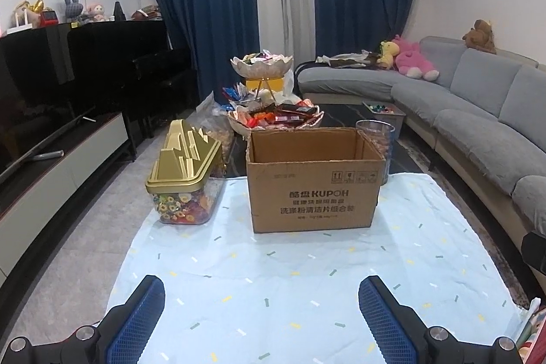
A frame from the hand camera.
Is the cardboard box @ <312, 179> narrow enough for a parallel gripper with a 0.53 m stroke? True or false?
True
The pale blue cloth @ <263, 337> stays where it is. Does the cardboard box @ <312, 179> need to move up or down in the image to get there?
Down
